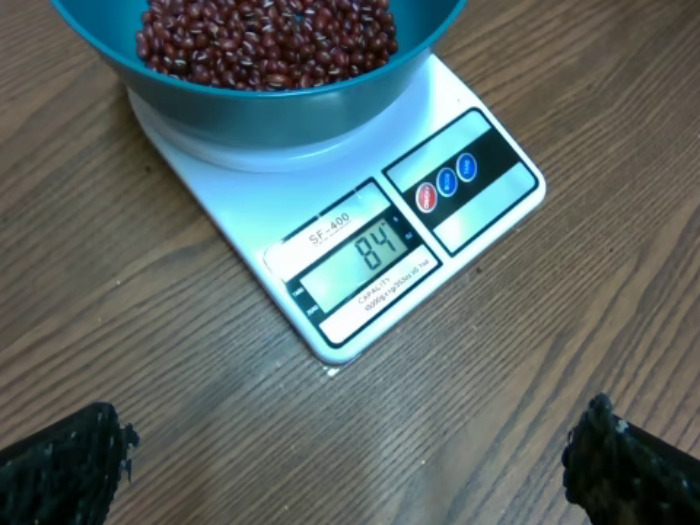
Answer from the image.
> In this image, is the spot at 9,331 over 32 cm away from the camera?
no
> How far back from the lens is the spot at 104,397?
21.3 cm
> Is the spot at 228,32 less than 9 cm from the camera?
no
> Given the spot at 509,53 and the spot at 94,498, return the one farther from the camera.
the spot at 509,53
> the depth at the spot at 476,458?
21.6 cm
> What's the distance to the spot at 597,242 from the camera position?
25.7 cm
